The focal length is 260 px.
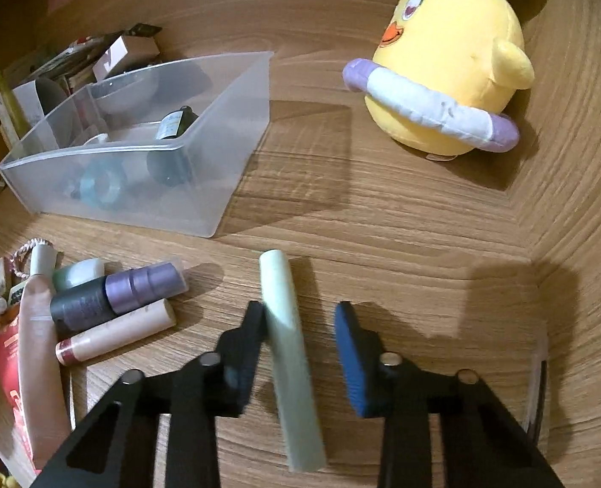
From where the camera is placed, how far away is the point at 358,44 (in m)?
0.240

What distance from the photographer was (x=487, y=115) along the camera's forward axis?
121 millimetres

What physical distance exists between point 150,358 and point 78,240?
0.128m

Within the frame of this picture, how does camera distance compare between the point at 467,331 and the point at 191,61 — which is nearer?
the point at 467,331

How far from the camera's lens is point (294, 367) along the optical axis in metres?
0.101

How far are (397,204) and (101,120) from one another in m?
0.368

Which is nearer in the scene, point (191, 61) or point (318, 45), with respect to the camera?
point (191, 61)

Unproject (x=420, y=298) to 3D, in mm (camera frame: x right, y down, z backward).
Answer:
(67, 30, -133)

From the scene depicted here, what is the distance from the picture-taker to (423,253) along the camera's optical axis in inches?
5.94

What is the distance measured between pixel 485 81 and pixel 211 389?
217mm

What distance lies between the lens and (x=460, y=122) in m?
0.124

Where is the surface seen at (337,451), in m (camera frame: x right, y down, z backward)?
(0.017, 0.092, -0.089)

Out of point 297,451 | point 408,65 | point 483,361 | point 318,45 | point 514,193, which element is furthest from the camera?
point 318,45

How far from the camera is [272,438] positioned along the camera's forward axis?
0.092m

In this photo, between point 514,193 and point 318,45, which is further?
point 318,45

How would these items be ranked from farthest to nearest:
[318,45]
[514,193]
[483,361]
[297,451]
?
[318,45] > [514,193] > [483,361] > [297,451]

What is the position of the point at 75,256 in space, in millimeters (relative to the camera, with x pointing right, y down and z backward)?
(-174, 10, -147)

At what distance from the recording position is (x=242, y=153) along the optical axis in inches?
7.15

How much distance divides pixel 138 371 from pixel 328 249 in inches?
4.62

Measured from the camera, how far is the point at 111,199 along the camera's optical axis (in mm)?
138

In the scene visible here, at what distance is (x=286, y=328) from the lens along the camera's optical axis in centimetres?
11.0

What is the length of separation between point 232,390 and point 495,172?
281 mm

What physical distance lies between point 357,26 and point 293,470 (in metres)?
0.379
